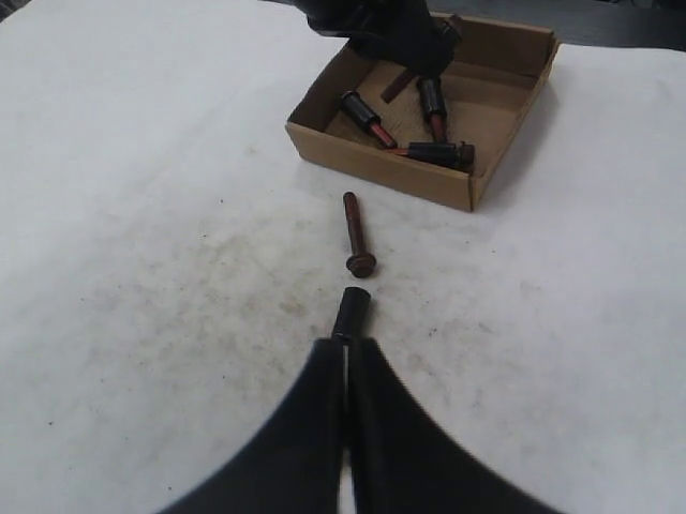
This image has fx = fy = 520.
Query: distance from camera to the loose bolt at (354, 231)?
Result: Approximately 37.0 cm
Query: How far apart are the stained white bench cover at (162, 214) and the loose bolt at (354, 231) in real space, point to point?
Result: Approximately 16.8 cm
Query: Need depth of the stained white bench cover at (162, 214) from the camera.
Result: Approximately 43.1 cm
